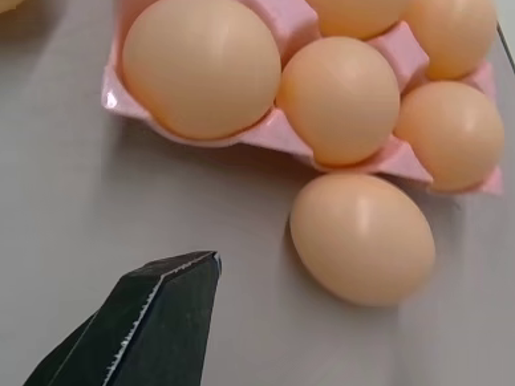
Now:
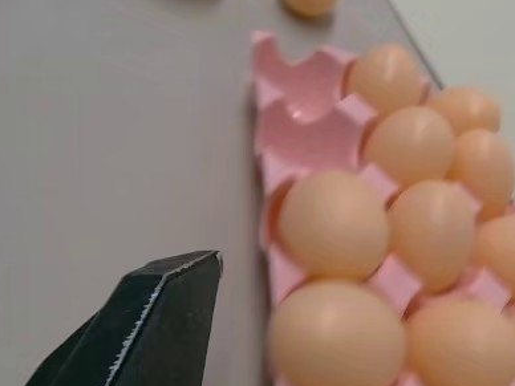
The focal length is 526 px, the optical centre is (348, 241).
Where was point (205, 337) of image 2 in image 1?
on the gripper
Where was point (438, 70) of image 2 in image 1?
out of view
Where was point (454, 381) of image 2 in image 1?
out of view
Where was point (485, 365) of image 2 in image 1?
out of view
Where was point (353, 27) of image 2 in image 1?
out of view
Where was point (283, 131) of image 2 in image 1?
out of view
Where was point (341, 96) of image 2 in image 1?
out of view
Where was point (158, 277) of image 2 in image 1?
on the gripper
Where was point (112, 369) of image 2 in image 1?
on the gripper
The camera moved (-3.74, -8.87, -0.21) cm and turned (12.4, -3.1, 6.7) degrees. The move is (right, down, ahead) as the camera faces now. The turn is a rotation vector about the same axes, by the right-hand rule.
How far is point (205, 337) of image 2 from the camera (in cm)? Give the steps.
In image 1: it moves with the camera, so can't triangulate
Depth ≈ 9.3 cm
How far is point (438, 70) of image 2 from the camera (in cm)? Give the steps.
In image 1: out of view, so can't triangulate
Depth ≈ 36.8 cm
